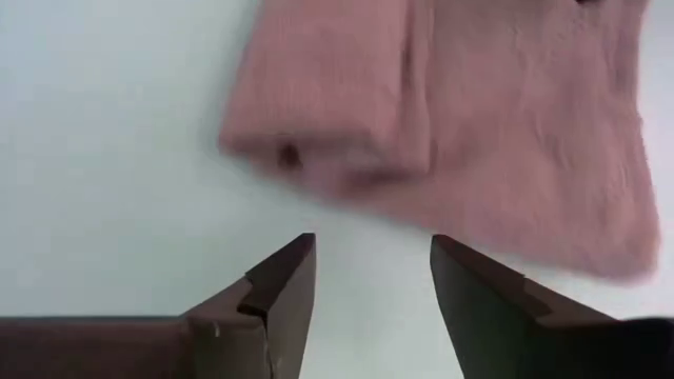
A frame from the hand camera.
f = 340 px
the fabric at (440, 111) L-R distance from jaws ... Right: 46 mm
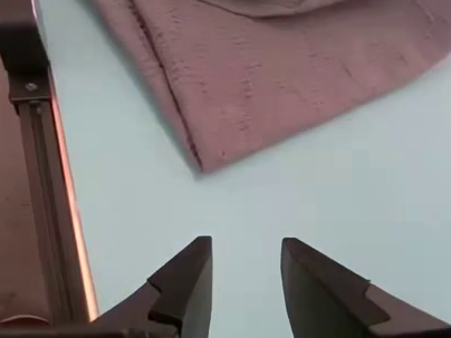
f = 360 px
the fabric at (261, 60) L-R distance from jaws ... Right: 35 mm
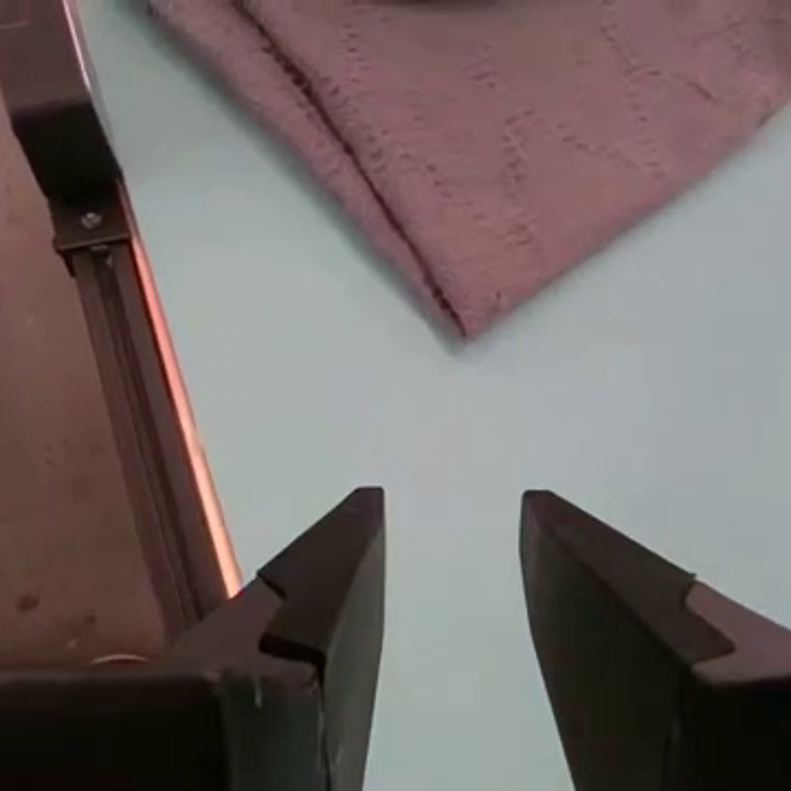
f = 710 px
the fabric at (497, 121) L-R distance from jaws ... Right: 40 mm
